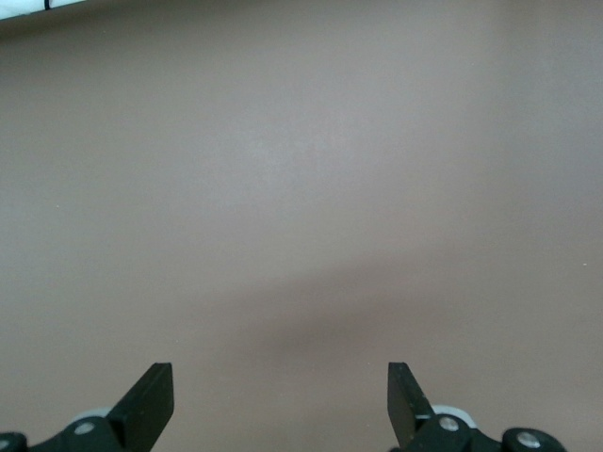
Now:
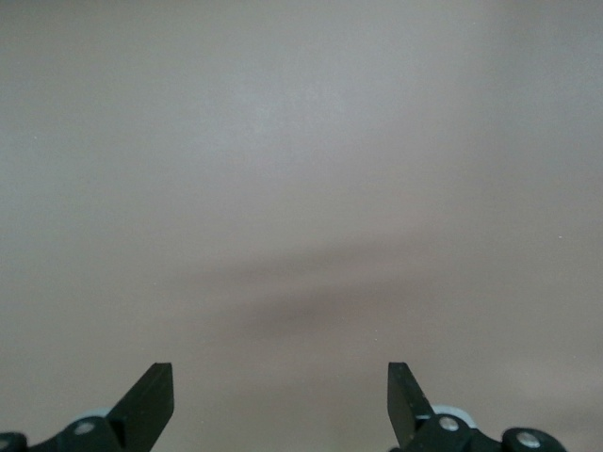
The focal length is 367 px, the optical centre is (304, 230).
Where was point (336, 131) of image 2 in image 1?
[348, 177]
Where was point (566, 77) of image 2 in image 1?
[570, 108]
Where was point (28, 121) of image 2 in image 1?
[51, 191]
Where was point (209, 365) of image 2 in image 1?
[235, 422]
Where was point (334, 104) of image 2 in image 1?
[344, 152]
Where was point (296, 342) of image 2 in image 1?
[322, 392]
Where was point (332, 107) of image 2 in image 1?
[341, 155]
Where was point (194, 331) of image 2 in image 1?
[218, 388]
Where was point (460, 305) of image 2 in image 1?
[489, 343]
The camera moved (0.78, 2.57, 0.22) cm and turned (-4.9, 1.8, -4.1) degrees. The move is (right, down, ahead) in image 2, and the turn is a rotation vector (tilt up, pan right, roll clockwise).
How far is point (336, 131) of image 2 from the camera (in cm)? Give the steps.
Same point in image 1: (348, 177)
Lens distortion: small
Corrected for the turn = (348, 177) rotated by (4.9, -1.8, 4.1) degrees = (342, 148)
Parallax in y = 148 - 131 = 17 px
Pixels from centre = 148 - 230 = -82 px
Depth = (focal length · move down - pixels from centre · move ahead) / parallax = (367 · 2.57 - (-82) · 0.22) / 17 = (943.19 - (-18.04)) / 17 = 961.23 / 17 = 56.5 cm
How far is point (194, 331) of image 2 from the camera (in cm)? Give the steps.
Same point in image 1: (218, 388)
Lens distortion: small
Corrected for the turn = (218, 388) rotated by (4.9, -1.8, 4.1) degrees = (199, 346)
Parallax in y = 346 - 331 = 15 px
Pixels from centre = 346 - 230 = 116 px
Depth = (focal length · move down - pixels from centre · move ahead) / parallax = (367 · 2.57 - 116 · 0.22) / 15 = (943.19 - 25.52) / 15 = 917.67 / 15 = 61.2 cm
